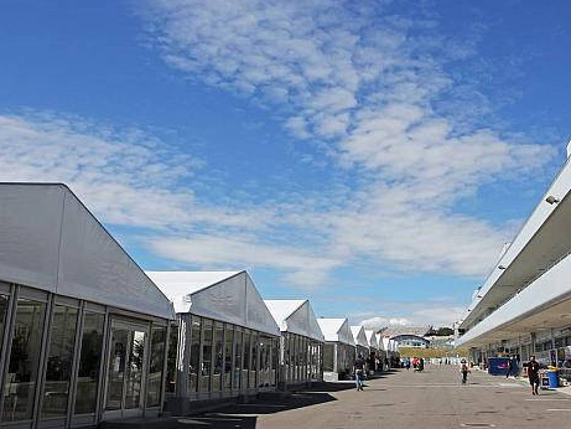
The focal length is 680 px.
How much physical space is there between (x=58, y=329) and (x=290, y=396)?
698 inches

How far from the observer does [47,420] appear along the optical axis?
12.4 metres

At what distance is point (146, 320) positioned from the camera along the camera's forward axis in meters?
16.8

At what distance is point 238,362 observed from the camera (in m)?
24.3

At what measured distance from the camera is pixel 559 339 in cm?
4550

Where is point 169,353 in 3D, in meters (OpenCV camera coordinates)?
(-3.21, 3.84, 18.91)

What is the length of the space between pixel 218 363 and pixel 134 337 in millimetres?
6526

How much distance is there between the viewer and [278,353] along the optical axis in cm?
3108

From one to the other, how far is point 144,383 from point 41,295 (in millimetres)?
5070

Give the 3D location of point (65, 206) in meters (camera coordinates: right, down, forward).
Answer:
(-4.20, -0.15, 13.07)

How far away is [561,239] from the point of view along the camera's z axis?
120 feet

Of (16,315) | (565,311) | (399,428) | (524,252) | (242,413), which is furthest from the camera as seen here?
(524,252)

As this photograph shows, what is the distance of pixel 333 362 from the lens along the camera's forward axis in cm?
4923

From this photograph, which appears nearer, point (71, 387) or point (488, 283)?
point (71, 387)

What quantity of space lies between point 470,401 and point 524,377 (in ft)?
92.6

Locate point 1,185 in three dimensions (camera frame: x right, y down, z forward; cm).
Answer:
(-463, -47, 1121)

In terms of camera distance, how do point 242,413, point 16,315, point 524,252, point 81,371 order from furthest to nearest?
point 524,252
point 242,413
point 81,371
point 16,315

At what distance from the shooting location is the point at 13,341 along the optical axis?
11.4m

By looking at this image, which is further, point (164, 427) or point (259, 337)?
point (259, 337)

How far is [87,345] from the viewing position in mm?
13924

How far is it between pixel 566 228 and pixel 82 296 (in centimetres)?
2671

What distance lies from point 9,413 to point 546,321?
1414 inches

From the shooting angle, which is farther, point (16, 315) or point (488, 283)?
point (488, 283)
